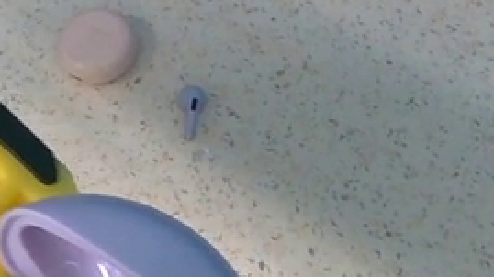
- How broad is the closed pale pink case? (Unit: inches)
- 2.0 inches
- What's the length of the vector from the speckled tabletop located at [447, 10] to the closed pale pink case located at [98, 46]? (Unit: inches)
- 8.3 inches
